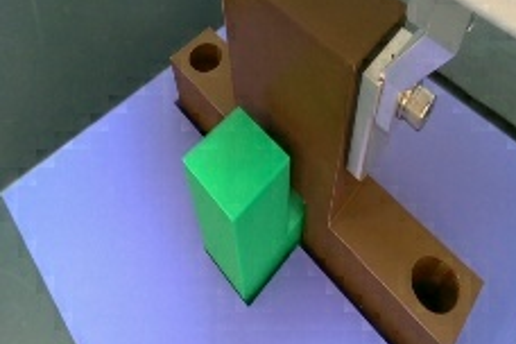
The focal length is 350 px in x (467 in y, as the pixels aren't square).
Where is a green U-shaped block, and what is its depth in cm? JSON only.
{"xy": [250, 218], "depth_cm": 13.0}
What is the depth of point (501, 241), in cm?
18.2
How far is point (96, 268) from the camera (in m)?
0.172
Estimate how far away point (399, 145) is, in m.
0.211
